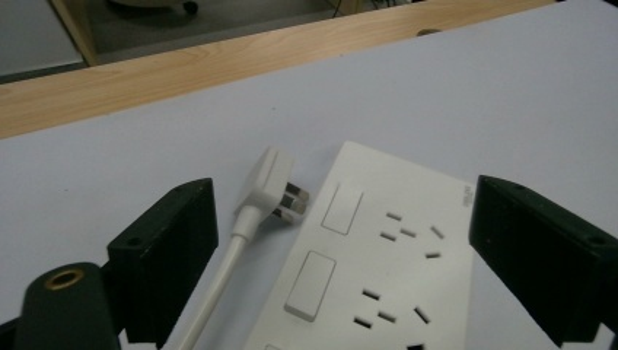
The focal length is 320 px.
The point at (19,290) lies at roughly 0.154 m from the camera.
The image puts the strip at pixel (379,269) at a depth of 0.149 m.
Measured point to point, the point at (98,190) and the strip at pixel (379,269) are 0.170 m apart.
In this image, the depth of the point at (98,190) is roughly 0.191 m.
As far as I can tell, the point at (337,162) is 0.187 m from the camera.
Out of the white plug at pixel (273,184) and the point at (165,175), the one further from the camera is the point at (165,175).
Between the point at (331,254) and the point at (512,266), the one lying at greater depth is the point at (331,254).
